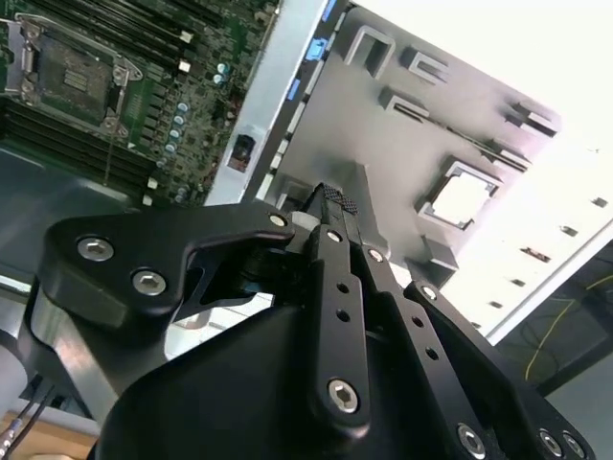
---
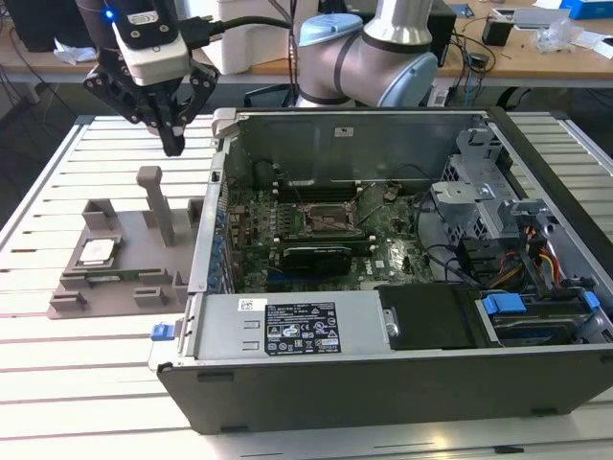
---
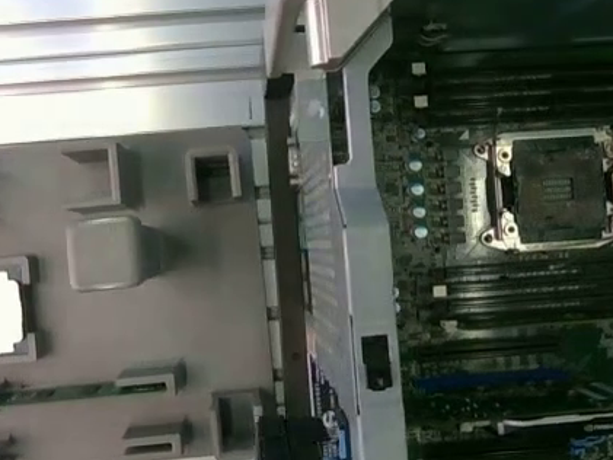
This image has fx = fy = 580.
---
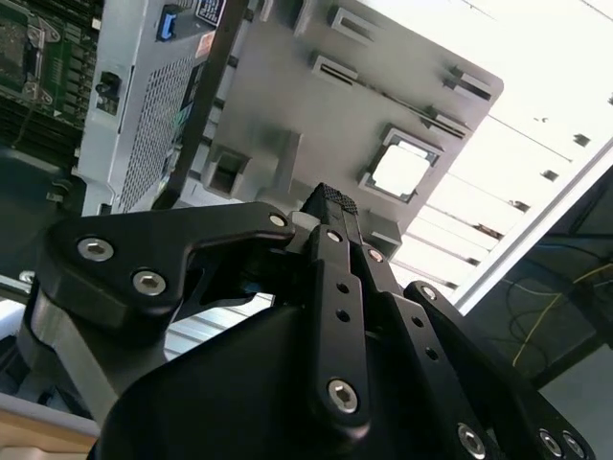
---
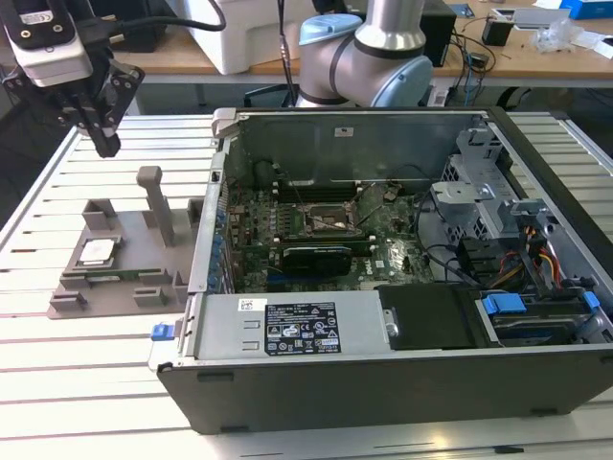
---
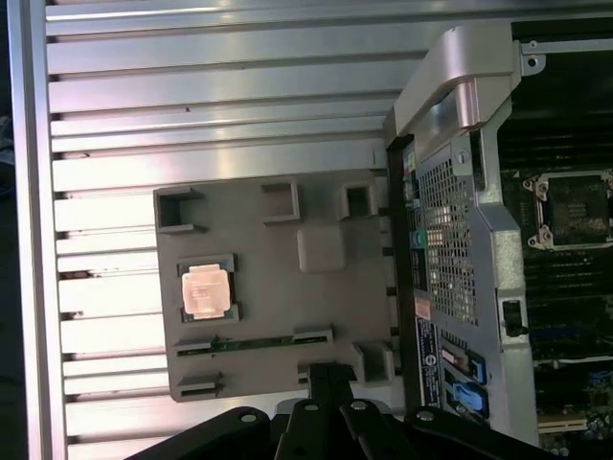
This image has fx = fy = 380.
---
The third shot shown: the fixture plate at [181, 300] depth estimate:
36.2 centimeters
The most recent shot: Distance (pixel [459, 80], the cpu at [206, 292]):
26.6 centimeters
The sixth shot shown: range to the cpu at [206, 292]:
35.1 centimeters
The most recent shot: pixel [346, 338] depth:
36.7 centimeters
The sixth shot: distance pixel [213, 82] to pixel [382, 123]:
17.4 centimeters
